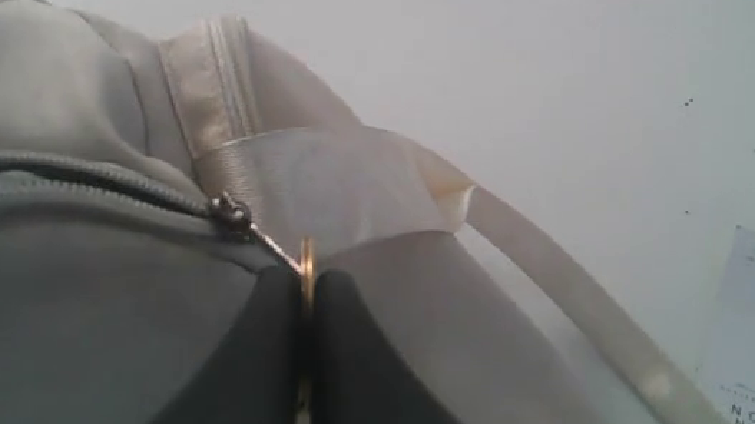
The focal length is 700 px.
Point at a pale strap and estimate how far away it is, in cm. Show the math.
Location: (553, 280)
Opposite edges: (608, 361), (642, 329)
Span in pixels = sqrt((642 - 608)^2 + (361 - 329)^2) = 47 px
Real span ≈ 2.0 cm
Depth = focal length * real span / span in pixels = 700 * 2.0 / 47 = 29.8 cm
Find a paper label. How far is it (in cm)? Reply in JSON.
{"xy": [747, 396], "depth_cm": 28.6}
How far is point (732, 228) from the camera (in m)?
0.321
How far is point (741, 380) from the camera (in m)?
0.289
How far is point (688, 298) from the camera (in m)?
0.307
